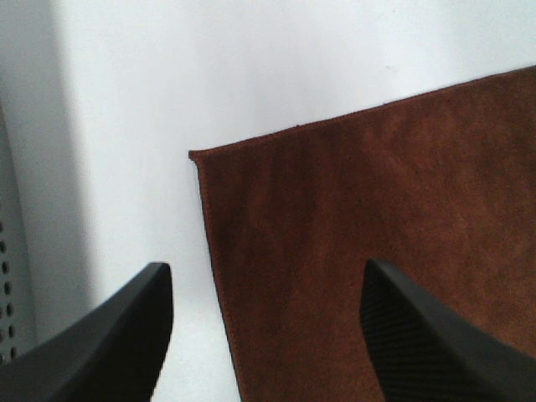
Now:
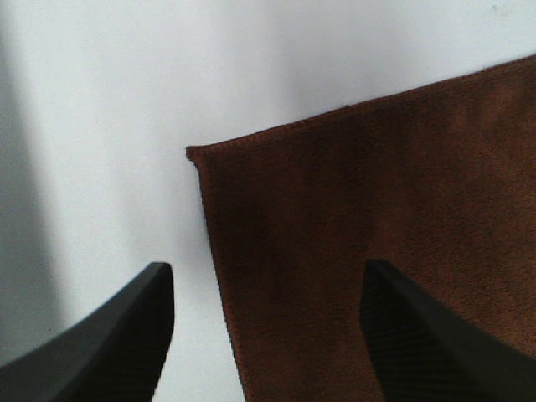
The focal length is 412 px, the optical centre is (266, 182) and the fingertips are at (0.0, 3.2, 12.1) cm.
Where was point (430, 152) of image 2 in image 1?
[351, 156]
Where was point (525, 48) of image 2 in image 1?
[408, 92]
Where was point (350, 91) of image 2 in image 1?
[299, 113]
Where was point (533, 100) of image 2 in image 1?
[414, 123]
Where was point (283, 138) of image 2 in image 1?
[256, 146]
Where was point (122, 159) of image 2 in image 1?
[140, 161]
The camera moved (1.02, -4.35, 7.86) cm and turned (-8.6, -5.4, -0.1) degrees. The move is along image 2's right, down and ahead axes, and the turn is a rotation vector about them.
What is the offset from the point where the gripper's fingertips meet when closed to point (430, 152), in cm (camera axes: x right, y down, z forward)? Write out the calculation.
In image 1: (351, 156)
Lens distortion: small
Without the rotation = (351, 156) rotated by (8.6, 5.4, 0.1) degrees = (395, 92)
Parallax in y = 92 - 152 = -60 px
Pixels from centre = 92 - 182 = -90 px
Depth = (focal length * move down - pixels from centre * move ahead) / parallax = (412 * (-4.35) - (-90) * 7.86) / (-60) = (-1792.2 - (-707.4)) / (-60) = -1084.8 / (-60) = 18.1 cm
Right of the camera = (x - centre x) * depth / focal length = (430 - 266) * 18.1 / 412 = 7.2 cm
Down from the camera = (y - centre y) * depth / focal length = (152 - 182) * 18.1 / 412 = -1.3 cm
Offset = (right, down, depth) - fingertips = (7.2, -1.3, 18.1) - (0.0, 3.2, 12.1) = (7.2, -4.5, 6.0) cm
Would the fingertips close on that exact spot? no
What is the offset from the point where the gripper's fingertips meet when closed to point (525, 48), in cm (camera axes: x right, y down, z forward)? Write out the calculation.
In image 1: (408, 92)
Lens distortion: small
Without the rotation = (408, 92) rotated by (8.6, 5.4, 0.1) degrees = (461, 20)
Parallax in x = 461 - 525 = -64 px
Pixels from centre = 461 - 266 = 195 px
Depth = (focal length * move right - pixels from centre * move ahead) / parallax = (412 * 1.02 - 195 * 7.86) / (-64) = (420.24 - 1532.7) / (-64) = -1112.46 / (-64) = 17.4 cm
Right of the camera = (x - centre x) * depth / focal length = (525 - 266) * 17.4 / 412 = 10.9 cm
Down from the camera = (y - centre y) * depth / focal length = (48 - 182) * 17.4 / 412 = -5.7 cm
Offset = (right, down, depth) - fingertips = (10.9, -5.7, 17.4) - (0.0, 3.2, 12.1) = (10.9, -8.9, 5.3) cm
Would the fingertips close on that exact spot? no
